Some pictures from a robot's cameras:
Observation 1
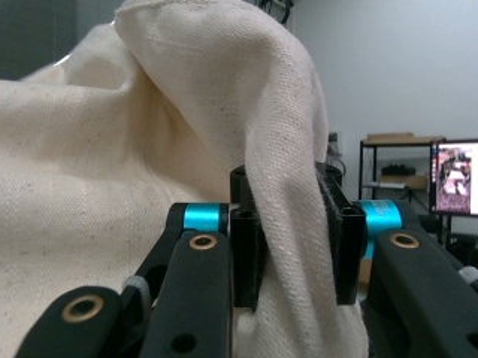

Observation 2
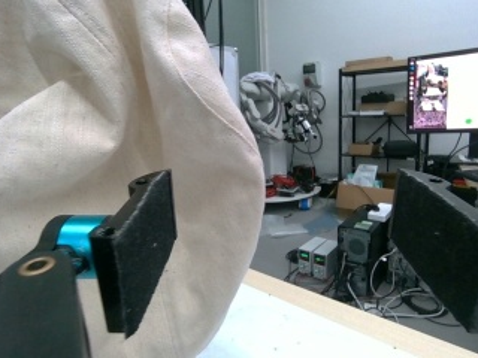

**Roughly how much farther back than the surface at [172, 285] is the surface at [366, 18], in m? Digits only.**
2.74

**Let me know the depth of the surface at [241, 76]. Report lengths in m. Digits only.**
3.53

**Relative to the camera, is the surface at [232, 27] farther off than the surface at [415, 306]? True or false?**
true

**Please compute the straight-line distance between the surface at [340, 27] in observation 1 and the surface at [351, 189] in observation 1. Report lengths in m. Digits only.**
1.72

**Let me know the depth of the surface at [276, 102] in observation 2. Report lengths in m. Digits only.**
3.02

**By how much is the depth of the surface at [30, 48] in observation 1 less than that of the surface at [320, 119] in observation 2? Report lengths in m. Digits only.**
0.89

